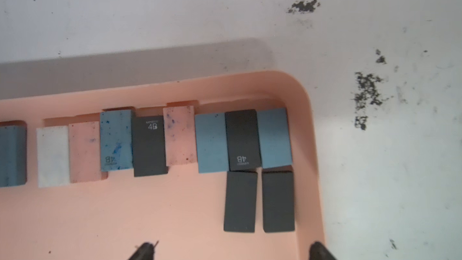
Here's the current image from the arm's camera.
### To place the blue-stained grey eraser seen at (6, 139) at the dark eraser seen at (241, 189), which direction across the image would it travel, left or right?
right

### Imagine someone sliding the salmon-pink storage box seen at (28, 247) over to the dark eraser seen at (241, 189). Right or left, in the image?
right

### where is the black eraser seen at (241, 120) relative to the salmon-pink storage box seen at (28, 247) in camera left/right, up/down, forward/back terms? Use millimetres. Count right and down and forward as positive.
[173, -96, -1]

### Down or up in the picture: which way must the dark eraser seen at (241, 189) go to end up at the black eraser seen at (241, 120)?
up

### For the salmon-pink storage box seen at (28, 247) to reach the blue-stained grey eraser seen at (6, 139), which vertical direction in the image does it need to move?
up

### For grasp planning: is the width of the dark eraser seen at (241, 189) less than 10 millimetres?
no

